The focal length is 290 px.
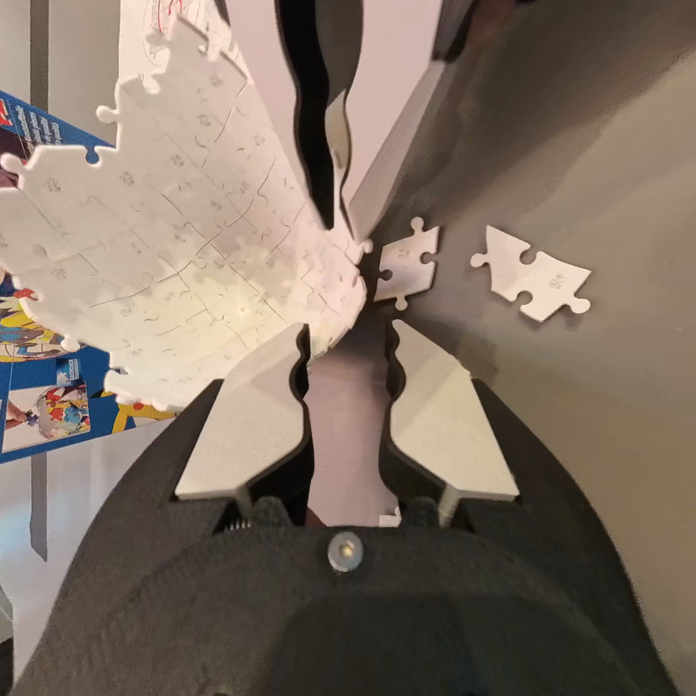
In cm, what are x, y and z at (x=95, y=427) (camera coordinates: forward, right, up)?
(18.4, -15.9, -5.0)

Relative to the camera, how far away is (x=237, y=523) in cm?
6.4

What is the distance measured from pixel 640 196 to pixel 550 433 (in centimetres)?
9.0

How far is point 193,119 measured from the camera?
123 millimetres

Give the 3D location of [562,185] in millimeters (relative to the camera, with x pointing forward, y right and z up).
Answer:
(111, 81, 62)

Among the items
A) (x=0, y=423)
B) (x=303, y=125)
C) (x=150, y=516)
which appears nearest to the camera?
(x=150, y=516)

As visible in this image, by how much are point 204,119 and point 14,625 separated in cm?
77.3

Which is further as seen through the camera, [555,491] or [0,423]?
[0,423]

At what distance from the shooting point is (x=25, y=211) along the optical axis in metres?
0.110

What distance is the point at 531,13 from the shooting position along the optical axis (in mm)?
112

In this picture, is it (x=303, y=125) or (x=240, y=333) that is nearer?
(x=303, y=125)

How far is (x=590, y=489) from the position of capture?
0.112 meters

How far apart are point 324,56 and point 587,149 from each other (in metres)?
0.100

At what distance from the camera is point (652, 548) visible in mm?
104

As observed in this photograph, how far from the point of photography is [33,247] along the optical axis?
0.113 m

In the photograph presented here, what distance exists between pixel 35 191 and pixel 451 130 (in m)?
0.168

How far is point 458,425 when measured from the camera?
7.6cm
